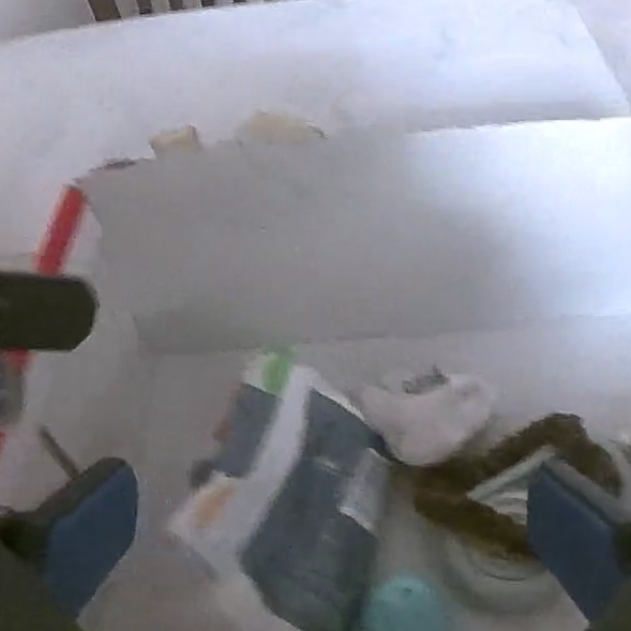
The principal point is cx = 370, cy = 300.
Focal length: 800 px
### Hey, could you tell me where the dark blue pouch sits relative to the gripper camera? Give me x, y, z in metres, with the axes defined as x right, y forward, z up.
(-0.010, 0.273, -0.073)

### What translation vector, in metres, points from the camera to the white tooth-shaped plush? Axes: x right, y forward, z up.
(0.034, 0.301, -0.044)

### What is the position of the teal toy in metres, measured from the camera along the axes x right, y forward, z up?
(0.023, 0.250, -0.113)

